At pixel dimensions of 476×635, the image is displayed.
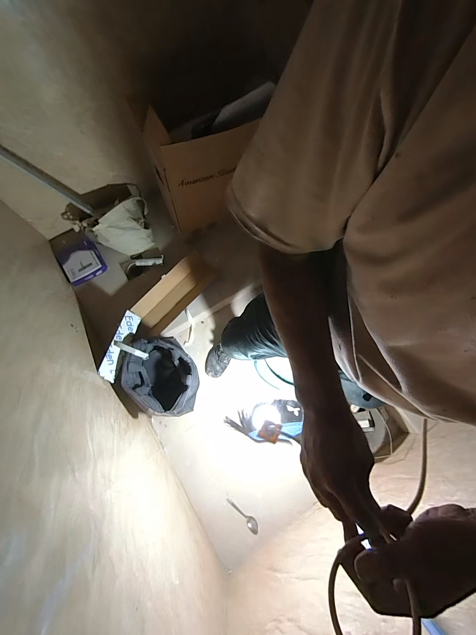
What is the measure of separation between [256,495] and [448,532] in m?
1.05

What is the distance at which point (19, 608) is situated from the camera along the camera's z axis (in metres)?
0.76

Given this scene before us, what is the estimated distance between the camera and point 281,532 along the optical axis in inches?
42.00

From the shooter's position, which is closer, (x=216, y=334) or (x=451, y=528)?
(x=451, y=528)

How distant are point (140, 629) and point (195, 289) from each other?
3.611 ft

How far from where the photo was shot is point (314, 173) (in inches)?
7.53

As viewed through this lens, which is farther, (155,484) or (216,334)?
(216,334)

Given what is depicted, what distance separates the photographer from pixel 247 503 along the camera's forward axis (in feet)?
3.66

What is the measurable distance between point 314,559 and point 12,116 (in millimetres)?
1803

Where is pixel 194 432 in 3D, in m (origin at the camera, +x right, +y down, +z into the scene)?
(-0.199, 0.530, 1.185)

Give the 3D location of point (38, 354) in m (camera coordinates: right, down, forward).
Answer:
(-0.655, 0.122, 0.843)

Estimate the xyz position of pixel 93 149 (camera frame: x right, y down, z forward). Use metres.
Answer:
(-0.629, -0.731, 1.121)

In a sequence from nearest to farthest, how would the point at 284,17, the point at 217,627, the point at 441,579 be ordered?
1. the point at 441,579
2. the point at 217,627
3. the point at 284,17

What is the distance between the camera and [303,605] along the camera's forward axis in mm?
710

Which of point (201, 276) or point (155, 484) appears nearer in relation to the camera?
point (155, 484)

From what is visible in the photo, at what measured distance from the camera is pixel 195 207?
3.711 feet

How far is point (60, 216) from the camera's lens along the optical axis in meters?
1.28

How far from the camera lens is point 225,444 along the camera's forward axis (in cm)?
119.4

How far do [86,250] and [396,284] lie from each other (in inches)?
55.81

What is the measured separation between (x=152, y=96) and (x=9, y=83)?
49.0 centimetres

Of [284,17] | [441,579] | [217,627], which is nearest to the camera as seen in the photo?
[441,579]

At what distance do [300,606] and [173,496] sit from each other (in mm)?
568

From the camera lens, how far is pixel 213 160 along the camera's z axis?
0.94 meters
